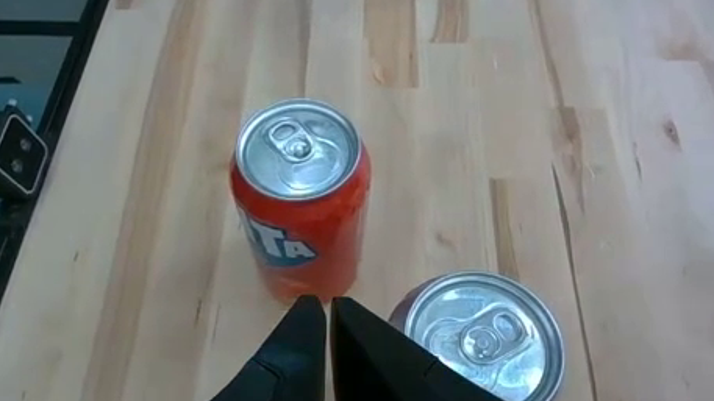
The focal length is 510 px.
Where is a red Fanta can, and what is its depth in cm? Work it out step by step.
Position in the image: (299, 161)
Opposite edges: (235, 197), (366, 202)
Size in pixels = √((366 - 235)² + (202 - 197)²) = 131 px
Physical size ≈ 5.8 cm
Depth = focal length · physical size / size in pixels = 510 · 5.8 / 131 = 22.6 cm
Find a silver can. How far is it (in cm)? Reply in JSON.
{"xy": [469, 315], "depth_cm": 18.1}
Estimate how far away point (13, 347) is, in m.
0.32
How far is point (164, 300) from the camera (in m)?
0.32
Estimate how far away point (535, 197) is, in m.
0.34
